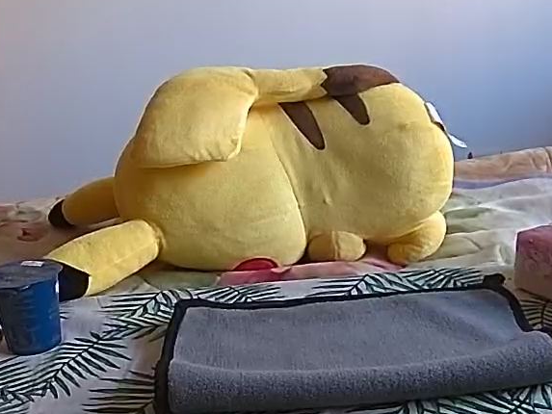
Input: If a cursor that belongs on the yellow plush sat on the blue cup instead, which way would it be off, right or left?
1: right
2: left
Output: 2
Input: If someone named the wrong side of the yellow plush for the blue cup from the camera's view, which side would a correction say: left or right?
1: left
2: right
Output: 1
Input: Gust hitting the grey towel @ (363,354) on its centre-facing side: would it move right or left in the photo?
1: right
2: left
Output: 1
